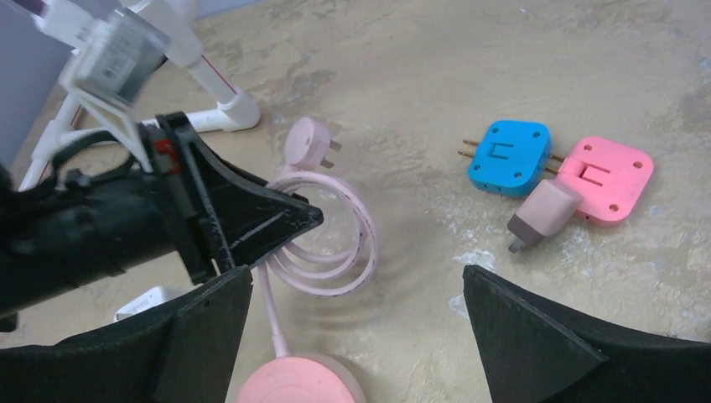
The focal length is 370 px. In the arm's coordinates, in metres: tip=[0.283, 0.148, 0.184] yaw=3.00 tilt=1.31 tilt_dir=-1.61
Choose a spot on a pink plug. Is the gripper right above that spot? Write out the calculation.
Pink plug: at (309, 142)
Spot straight below the gripper: (435, 331)
Error right in the picture ≈ -0.052 m
Error up in the picture ≈ 0.110 m
Picture right, in the arm's axes = (cos(yaw), sin(yaw)) = (cos(3.00), sin(3.00)) = (-0.990, 0.141)
Picture up, in the arm's axes = (-sin(yaw), cos(yaw)) = (-0.141, -0.990)
Move = error right · picture right + error up · picture up = -0.052 · (-0.990, 0.141) + 0.110 · (-0.141, -0.990) = (0.036, -0.116) m
Target = tip + move = (0.283, 0.148) + (0.036, -0.116) = (0.319, 0.032) m
Length of the move = √(0.036² + (-0.116)²) = 0.121 m
Lined up (within 0.02 m)? 0.121 ≥ 0.02, so no
